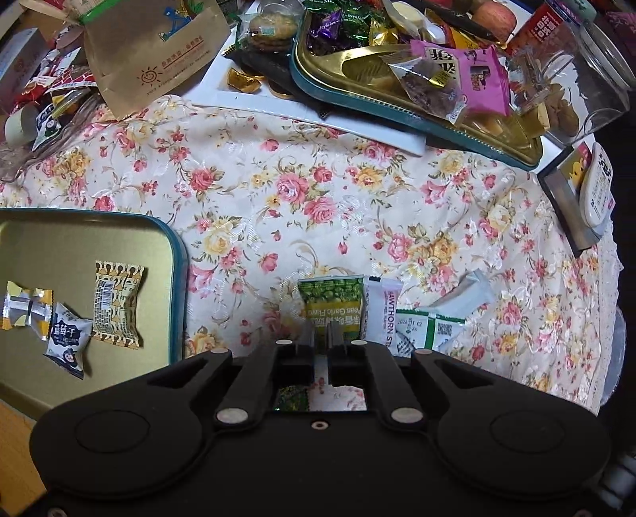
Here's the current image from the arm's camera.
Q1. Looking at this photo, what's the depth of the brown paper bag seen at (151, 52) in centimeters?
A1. 18.7cm

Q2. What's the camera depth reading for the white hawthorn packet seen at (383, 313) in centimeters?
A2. 22.3cm

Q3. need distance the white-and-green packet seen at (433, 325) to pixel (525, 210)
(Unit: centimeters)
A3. 18.0cm

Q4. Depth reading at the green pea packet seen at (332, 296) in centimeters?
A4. 22.4cm

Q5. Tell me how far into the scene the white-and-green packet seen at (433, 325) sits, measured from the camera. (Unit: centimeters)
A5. 21.9cm

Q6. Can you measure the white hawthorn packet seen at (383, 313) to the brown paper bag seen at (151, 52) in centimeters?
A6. 30.9cm

